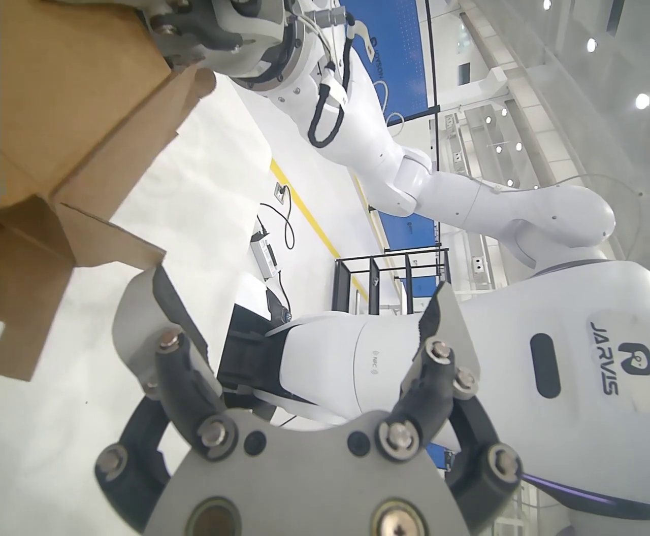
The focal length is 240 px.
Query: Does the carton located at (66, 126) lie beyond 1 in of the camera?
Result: yes
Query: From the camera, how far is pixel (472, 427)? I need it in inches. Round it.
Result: Close to 3 in.
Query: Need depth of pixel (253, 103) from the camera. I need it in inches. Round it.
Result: Somewhere near 62 in.
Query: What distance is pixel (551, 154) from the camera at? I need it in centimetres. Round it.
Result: Estimated at 380 cm.
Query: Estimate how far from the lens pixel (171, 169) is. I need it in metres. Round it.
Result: I'd estimate 0.35 m.
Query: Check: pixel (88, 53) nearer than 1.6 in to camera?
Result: no
